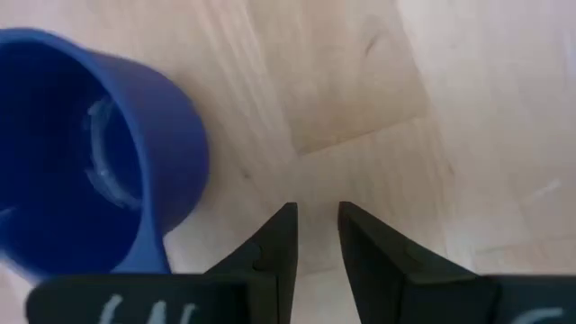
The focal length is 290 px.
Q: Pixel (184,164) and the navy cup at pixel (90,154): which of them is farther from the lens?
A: The navy cup at pixel (90,154)
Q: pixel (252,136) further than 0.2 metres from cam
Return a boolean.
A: False
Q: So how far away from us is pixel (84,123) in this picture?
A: 0.116 metres
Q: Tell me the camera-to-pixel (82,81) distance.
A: 0.104 metres
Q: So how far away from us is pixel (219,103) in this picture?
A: 0.112 metres
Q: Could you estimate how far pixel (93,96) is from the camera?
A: 0.113 metres
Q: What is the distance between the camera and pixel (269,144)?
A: 0.110 metres
